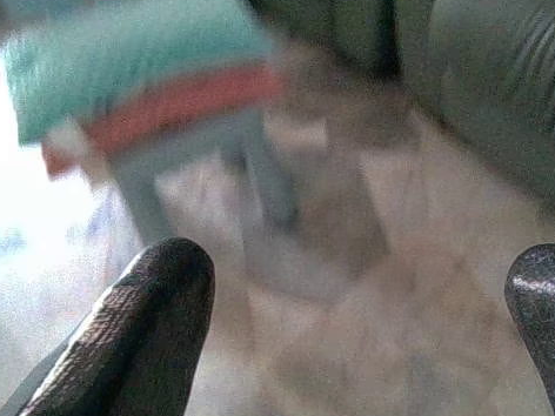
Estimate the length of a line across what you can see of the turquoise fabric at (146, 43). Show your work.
Real size: about 42.3 cm
Endpoints: (10, 93), (248, 6)
Apparent size = sqrt((248 - 10)^2 + (93 - 6)^2) = 253 px
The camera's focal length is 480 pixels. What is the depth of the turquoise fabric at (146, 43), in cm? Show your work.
Distance from the camera = focal length * real size / apparent size = 480 * 42.3 / 253 = 80.3 cm
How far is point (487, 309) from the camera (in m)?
0.915
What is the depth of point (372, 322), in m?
0.925
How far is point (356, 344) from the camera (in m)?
0.901
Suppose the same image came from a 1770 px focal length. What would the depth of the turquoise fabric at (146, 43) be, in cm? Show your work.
Distance from the camera = focal length * real size / apparent size = 1770 * 42.3 / 253 = 295.9 cm
